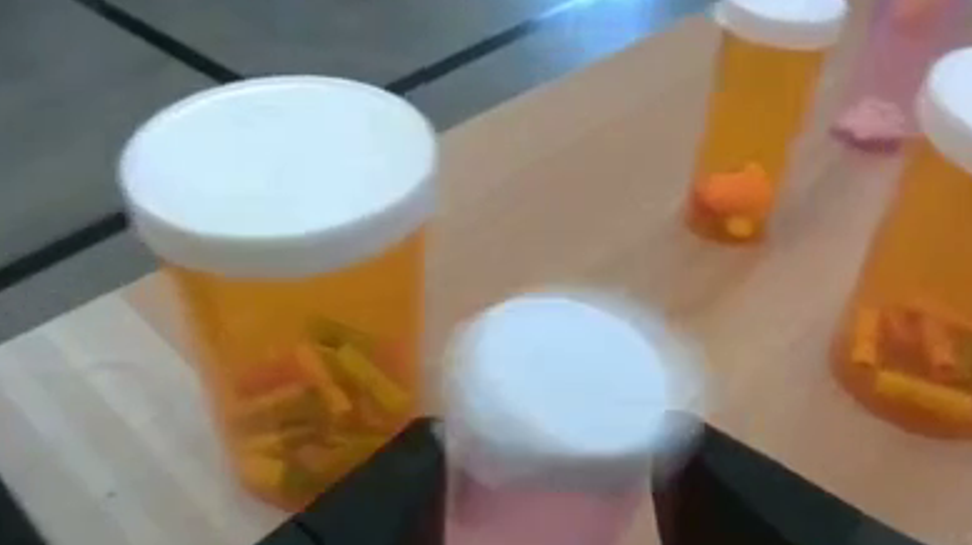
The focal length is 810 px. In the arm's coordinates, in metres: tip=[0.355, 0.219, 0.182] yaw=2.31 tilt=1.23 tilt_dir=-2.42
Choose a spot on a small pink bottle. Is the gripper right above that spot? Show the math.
Small pink bottle: at (528, 528)
Where the gripper would land: (547, 452)
Error right in the picture ≈ -0.004 m
Error up in the picture ≈ -0.016 m
Picture right, in the arm's axes = (cos(yaw), sin(yaw)) = (cos(2.31), sin(2.31)) = (-0.674, 0.739)
Picture up, in the arm's axes = (-sin(yaw), cos(yaw)) = (-0.739, -0.674)
Move = error right * picture right + error up * picture up = -0.004 * (-0.674, 0.739) + (-0.016) * (-0.739, -0.674) = (0.015, 0.008) m
Target = tip + move = (0.355, 0.219) + (0.015, 0.008) = (0.370, 0.227) m
Distance to move = sqrt(0.015^2 + 0.008^2) = 0.017 m
Lined up (within 0.02 m)? 0.017 < 0.02, so yes
